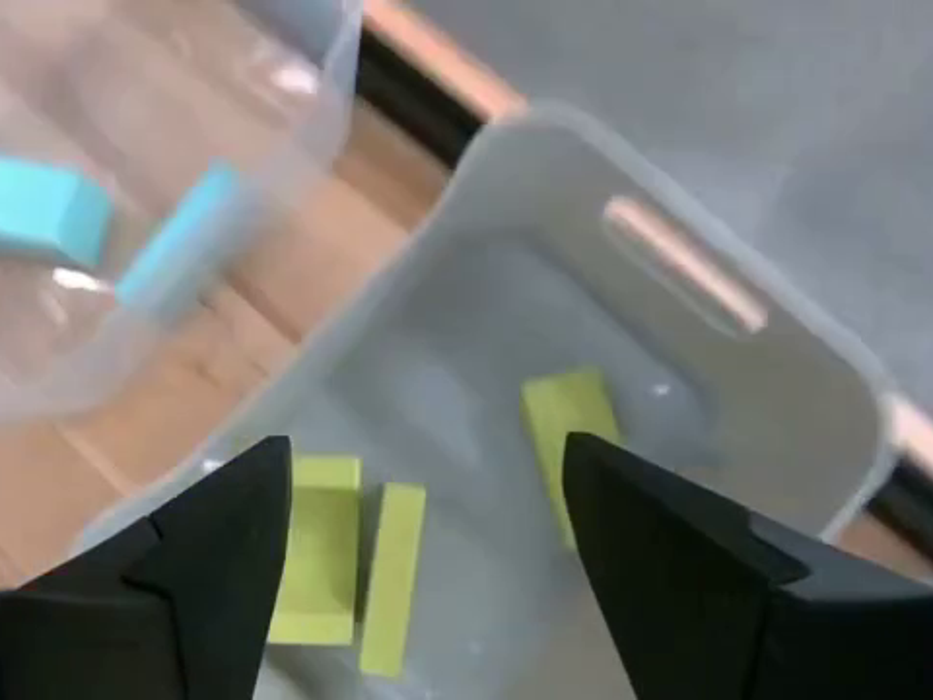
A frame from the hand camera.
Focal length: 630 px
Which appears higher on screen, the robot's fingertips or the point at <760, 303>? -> the point at <760, 303>
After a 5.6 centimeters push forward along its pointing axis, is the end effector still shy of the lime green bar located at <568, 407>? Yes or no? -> yes
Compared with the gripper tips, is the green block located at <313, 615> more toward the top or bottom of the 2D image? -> bottom
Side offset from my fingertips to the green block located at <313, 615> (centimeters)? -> 3.1 centimeters to the left
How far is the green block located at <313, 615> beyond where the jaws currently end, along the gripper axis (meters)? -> 0.072 meters
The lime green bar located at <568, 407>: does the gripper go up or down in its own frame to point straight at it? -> down
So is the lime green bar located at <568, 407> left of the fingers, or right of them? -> right
